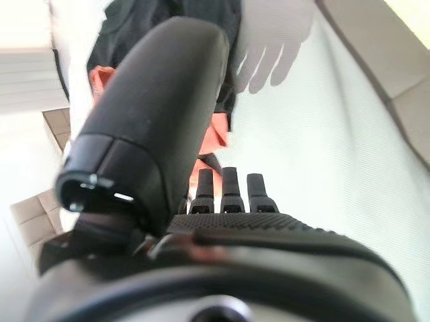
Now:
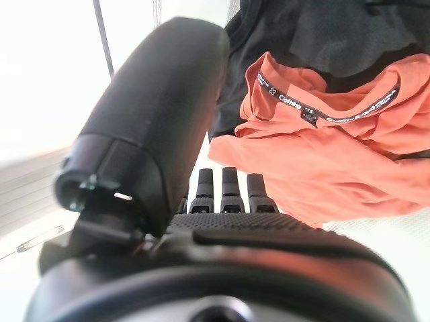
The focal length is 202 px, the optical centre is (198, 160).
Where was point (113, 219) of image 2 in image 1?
on the gripper
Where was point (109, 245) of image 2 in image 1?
on the gripper
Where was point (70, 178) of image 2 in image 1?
on the gripper
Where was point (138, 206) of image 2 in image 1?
on the gripper
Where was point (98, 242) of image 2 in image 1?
on the gripper
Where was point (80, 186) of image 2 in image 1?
on the gripper
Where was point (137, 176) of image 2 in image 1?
on the gripper
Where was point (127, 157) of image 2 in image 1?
on the gripper
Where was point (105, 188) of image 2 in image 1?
on the gripper
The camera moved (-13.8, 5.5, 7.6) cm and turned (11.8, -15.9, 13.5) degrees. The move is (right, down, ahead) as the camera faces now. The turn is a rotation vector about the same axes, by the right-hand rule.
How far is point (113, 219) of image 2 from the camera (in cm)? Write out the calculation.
Match in image 1: it moves with the camera, so can't triangulate
Depth ≈ 5.3 cm
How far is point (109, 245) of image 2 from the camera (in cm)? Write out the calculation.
Match in image 1: it moves with the camera, so can't triangulate
Depth ≈ 5.3 cm
